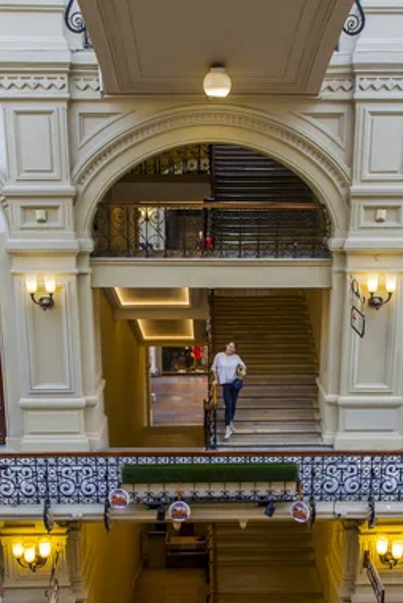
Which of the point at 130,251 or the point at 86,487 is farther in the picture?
the point at 130,251

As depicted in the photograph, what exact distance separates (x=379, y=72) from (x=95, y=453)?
20.1ft

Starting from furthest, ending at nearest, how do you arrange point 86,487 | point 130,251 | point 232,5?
point 130,251, point 86,487, point 232,5

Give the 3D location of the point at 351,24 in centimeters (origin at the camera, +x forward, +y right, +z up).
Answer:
(861, 194, 355)

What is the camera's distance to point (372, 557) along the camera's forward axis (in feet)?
29.2

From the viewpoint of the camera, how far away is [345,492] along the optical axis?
809 cm

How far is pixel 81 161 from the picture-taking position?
8.80m

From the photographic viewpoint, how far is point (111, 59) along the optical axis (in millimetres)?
7368

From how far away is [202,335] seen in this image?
16.9 meters

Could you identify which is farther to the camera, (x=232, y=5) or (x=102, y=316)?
(x=102, y=316)

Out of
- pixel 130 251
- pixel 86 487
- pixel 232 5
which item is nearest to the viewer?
pixel 232 5

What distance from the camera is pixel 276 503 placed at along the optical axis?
317 inches

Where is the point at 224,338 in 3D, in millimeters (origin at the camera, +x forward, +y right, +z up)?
(11844, 424, -692)

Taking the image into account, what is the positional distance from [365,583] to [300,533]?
2.56 meters

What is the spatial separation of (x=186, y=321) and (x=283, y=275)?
25.9 feet

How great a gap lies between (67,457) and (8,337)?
201 centimetres

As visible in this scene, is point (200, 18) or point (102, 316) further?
point (102, 316)

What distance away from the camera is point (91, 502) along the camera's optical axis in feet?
26.6

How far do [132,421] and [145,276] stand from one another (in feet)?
22.0

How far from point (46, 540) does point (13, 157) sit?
5.18 m

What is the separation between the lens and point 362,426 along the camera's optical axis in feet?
29.9

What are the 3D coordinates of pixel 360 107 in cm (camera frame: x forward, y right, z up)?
(868, 210, 254)

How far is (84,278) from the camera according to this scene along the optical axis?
356 inches
